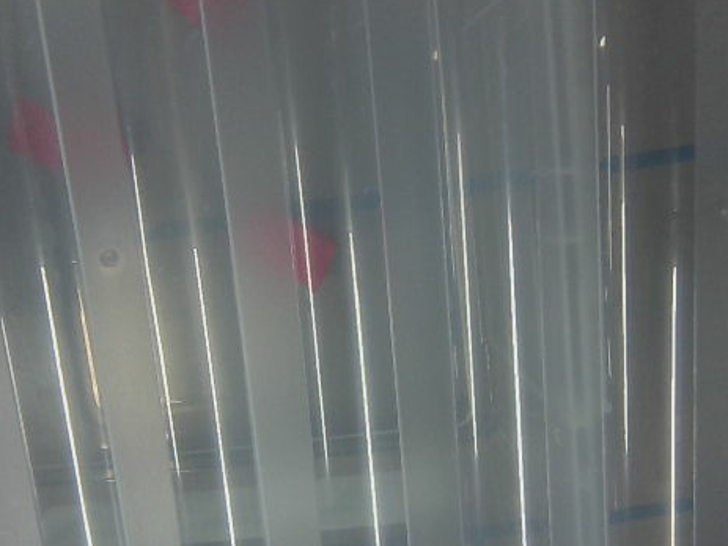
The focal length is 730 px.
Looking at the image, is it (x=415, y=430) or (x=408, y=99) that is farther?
(x=415, y=430)

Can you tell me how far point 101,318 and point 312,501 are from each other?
117mm

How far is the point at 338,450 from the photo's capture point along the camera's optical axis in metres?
0.309

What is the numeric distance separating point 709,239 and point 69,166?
0.255 metres

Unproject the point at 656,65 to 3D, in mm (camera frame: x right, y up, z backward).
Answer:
(111, 79, -273)

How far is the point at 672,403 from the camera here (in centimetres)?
29.4

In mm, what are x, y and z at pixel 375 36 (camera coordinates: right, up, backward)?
(4, 89, -280)

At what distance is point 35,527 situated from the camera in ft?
1.066

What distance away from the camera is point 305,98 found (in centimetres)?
28.5

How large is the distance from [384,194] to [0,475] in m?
0.207

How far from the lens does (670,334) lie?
11.39 inches

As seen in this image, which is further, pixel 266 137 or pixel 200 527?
pixel 200 527

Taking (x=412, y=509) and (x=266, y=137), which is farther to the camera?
(x=412, y=509)

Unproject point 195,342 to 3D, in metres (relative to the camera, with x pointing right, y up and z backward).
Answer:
(-0.069, -0.029, -0.305)

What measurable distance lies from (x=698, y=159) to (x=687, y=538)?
0.162 metres

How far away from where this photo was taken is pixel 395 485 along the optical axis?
1.017ft

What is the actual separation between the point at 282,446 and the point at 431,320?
0.276ft

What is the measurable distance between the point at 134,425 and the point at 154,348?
1.41 inches

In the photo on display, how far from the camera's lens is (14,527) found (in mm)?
326

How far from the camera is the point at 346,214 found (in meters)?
0.292

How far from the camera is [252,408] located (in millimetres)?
308
